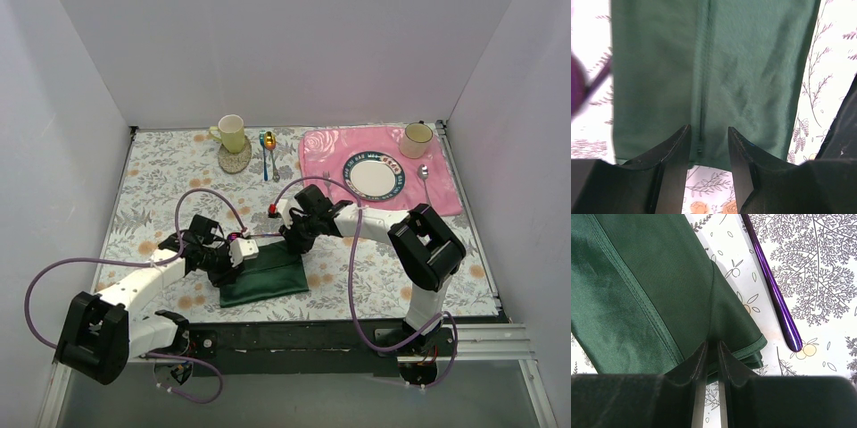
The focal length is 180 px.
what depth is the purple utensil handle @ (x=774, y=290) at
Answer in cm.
about 13.5 cm

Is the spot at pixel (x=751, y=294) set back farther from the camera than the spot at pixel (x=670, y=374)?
yes

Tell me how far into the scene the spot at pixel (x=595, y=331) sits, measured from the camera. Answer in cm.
about 18.0 cm

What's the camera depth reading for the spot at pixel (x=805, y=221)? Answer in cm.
about 12.4 cm

